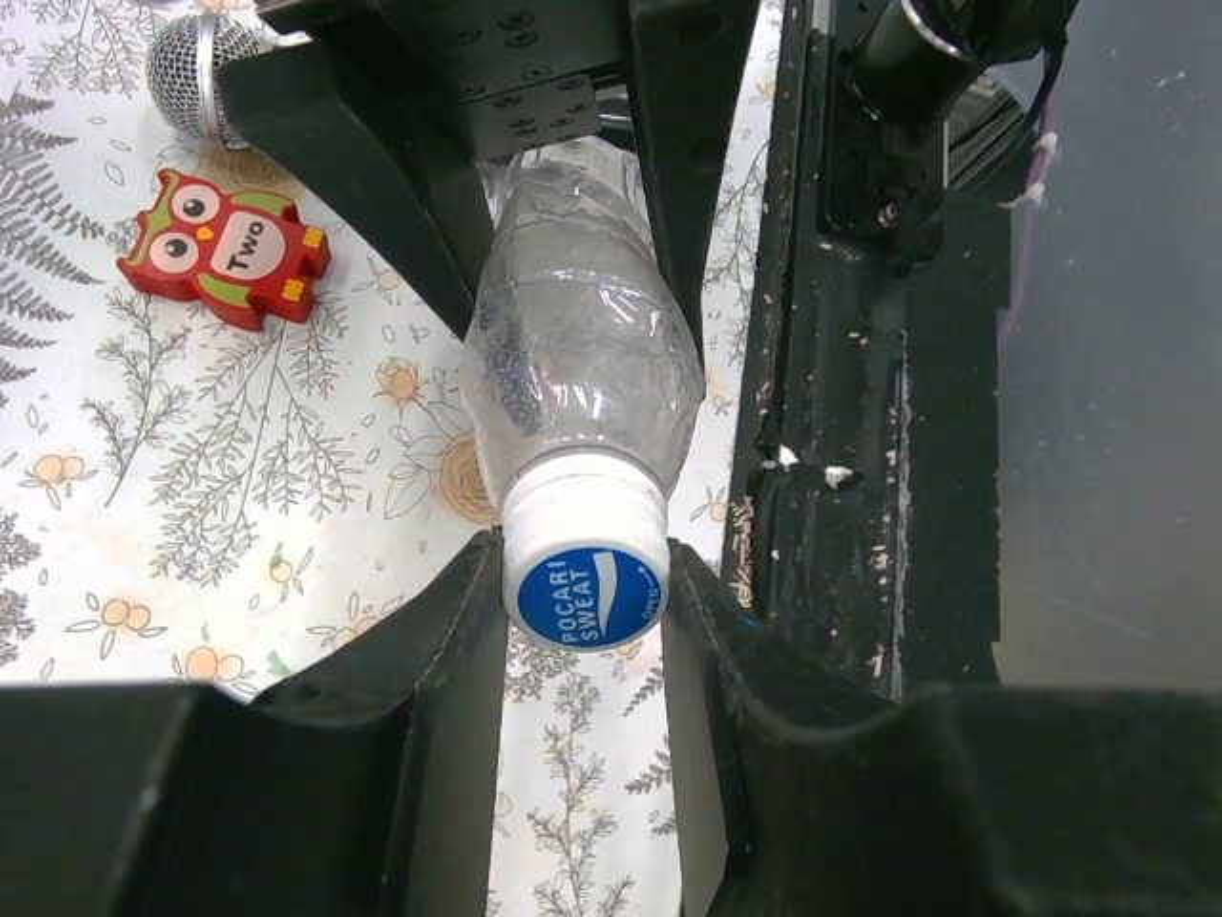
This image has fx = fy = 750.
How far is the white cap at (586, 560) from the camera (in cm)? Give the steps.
Physical span ≈ 3.4 cm
Opposite edges: (586, 453), (586, 650)
Span in pixels = 650 − 453 = 197 px
Distance from the camera = focal length × physical span / span in pixels = 750 × 3.4 / 197 = 12.9 cm
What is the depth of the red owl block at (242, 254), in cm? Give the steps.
Physical span ≈ 7.1 cm
Opposite edges: (138, 216), (312, 281)
Span in pixels = √((312 − 138)² + (281 − 216)²) = 186 px
Distance from the camera = focal length × physical span / span in pixels = 750 × 7.1 / 186 = 28.6 cm
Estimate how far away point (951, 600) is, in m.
0.35
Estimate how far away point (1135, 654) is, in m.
0.37
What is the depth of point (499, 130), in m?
0.18
